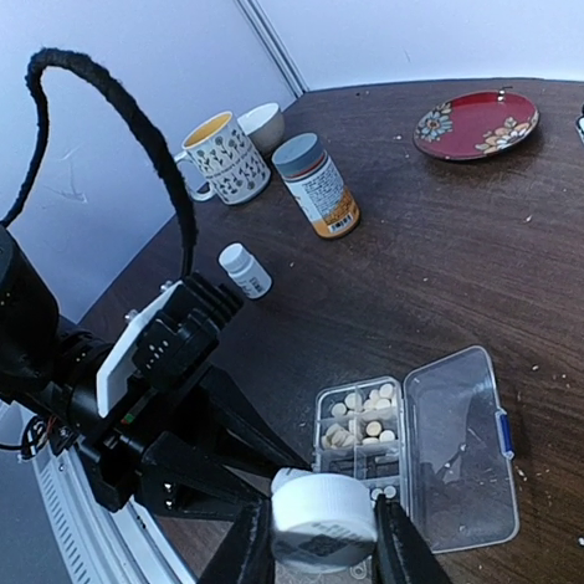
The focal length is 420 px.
Prompt: Does a 3 centimetres opening suffice to grasp the cap at (301, 152) across its width?
A: Yes
B: No
Response: B: No

Prompt: Actual length of the small white bottle, please.
A: 1.4 centimetres
B: 3.0 centimetres
C: 6.4 centimetres
Response: C: 6.4 centimetres

Prompt: Hey, how wide's the small white bottle?
A: 1.7 centimetres
B: 3.2 centimetres
C: 0.9 centimetres
Response: B: 3.2 centimetres

Prompt: what depth is the pill box at (447, 462) at
A: 17.1 centimetres
B: 25.3 centimetres
Response: B: 25.3 centimetres

Prompt: How far does the small white bottle lie from the point of view of this shot?
A: 42.1 centimetres
B: 27.0 centimetres
Response: A: 42.1 centimetres

Prompt: What is the direct line distance between the small white bottle at (237, 261) and the pill box at (447, 462)?
A: 3.9 centimetres
B: 7.5 centimetres
C: 27.6 centimetres
D: 14.4 centimetres
Response: C: 27.6 centimetres

